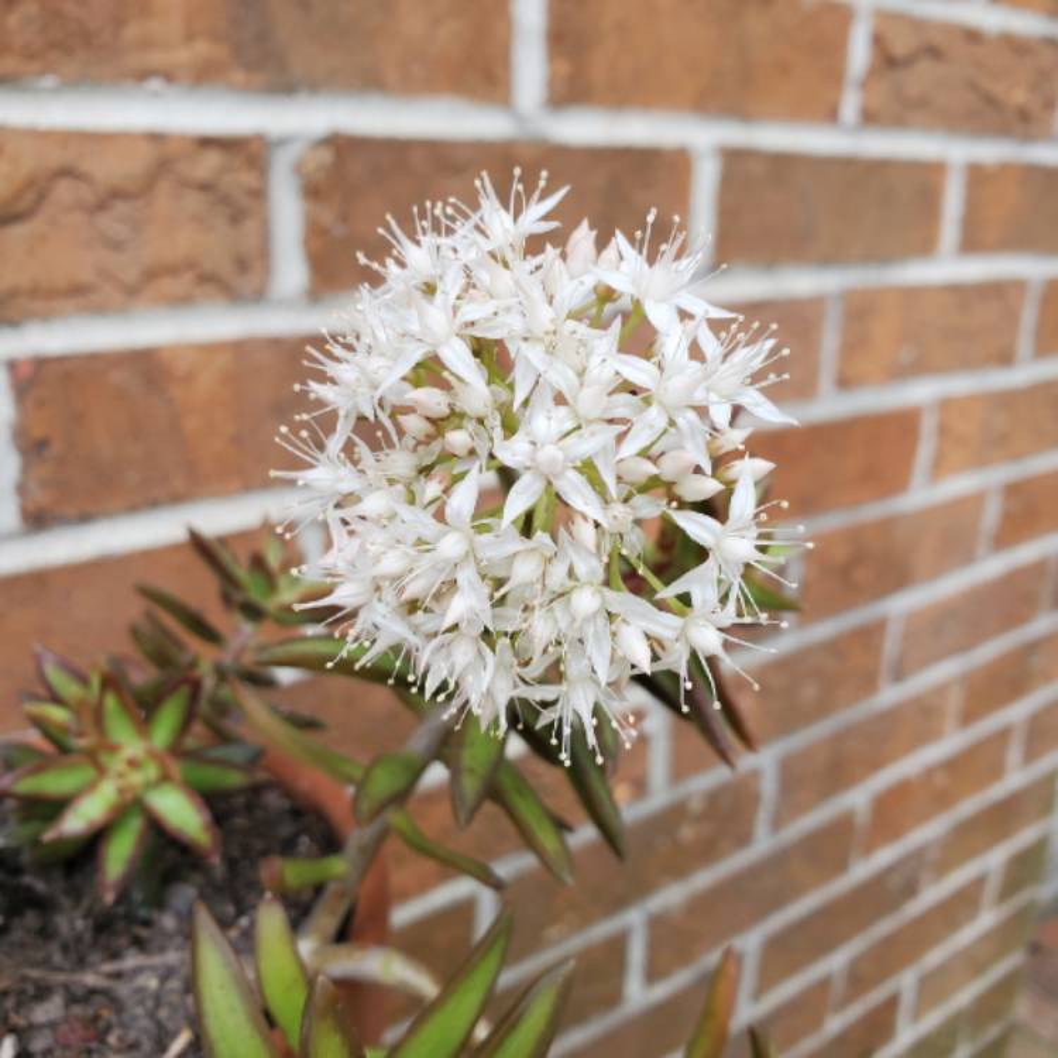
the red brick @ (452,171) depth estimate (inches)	30.9
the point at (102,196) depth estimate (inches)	27.4
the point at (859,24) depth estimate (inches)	37.0
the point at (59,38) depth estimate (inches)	26.2
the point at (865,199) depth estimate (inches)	38.8
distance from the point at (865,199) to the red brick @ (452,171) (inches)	12.2
